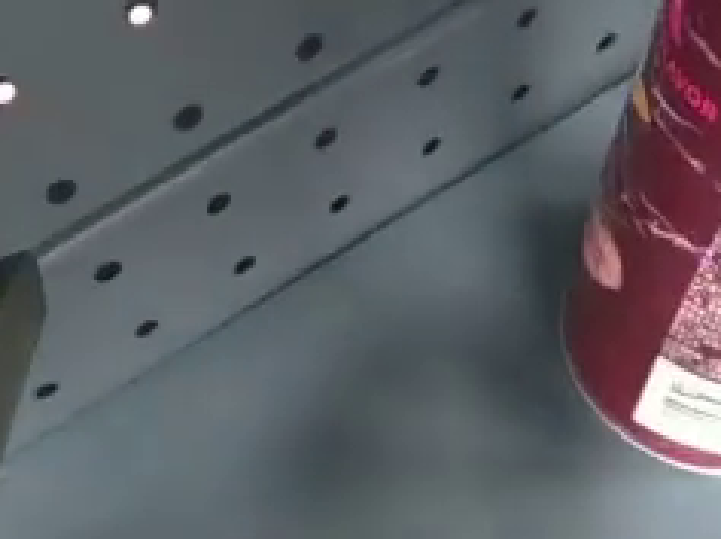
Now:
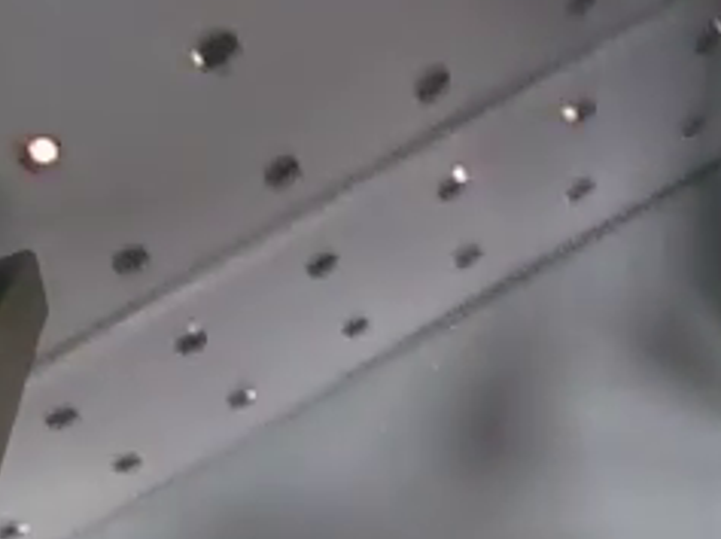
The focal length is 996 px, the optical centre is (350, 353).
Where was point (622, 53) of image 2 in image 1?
[460, 28]
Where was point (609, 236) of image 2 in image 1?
[455, 188]
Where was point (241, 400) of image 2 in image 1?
[147, 330]
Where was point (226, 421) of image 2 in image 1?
[134, 350]
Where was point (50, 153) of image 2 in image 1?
[8, 96]
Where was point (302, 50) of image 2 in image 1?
[209, 13]
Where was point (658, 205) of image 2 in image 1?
[495, 163]
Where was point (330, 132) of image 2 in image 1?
[227, 84]
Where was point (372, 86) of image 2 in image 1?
[263, 47]
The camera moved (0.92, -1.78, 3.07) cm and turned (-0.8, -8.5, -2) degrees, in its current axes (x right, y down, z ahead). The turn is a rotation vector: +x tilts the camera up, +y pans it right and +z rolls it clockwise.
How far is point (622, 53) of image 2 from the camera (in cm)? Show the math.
Match in image 1: (460, 28)
Lens distortion: small
Corrected for the turn = (460, 28) rotated by (0.8, 8.5, 2) degrees = (626, 10)
Parallax in y = 10 - 53 = -43 px
Pixels from centre = 10 - 353 = -343 px
Depth = (focal length · move down - pixels from centre · move ahead) / parallax = (996 · (-1.78) - (-343) · 3.07) / (-43) = (-1772.88 - (-1053.01)) / (-43) = -719.87 / (-43) = 16.7 cm
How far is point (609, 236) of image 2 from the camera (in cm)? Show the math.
Match in image 1: (455, 188)
Lens distortion: small
Corrected for the turn = (455, 188) rotated by (0.8, 8.5, 2) degrees = (615, 175)
Parallax in y = 175 - 236 = -61 px
Pixels from centre = 175 - 353 = -178 px
Depth = (focal length · move down - pixels from centre · move ahead) / parallax = (996 · (-1.78) - (-178) · 3.07) / (-61) = (-1772.88 - (-546.46)) / (-61) = -1226.42 / (-61) = 20.1 cm
